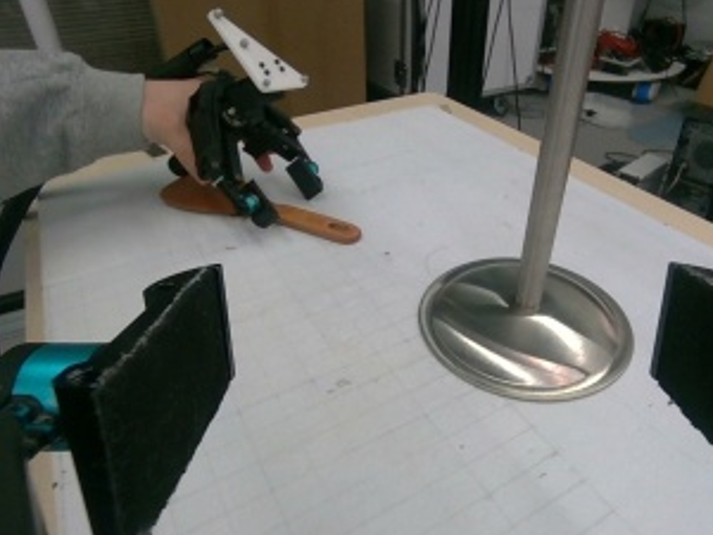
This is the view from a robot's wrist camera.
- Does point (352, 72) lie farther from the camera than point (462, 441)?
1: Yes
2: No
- 1
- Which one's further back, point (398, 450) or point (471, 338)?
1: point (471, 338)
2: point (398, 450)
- 1
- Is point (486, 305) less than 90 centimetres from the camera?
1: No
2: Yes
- 2
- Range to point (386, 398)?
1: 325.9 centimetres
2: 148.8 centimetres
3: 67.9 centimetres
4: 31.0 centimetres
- 4
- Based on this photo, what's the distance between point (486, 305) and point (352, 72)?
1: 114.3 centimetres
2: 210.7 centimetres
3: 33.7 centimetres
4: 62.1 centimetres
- 2
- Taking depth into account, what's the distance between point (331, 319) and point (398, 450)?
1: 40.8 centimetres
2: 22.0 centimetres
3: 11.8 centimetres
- 3
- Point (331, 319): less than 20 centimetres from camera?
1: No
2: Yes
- 1
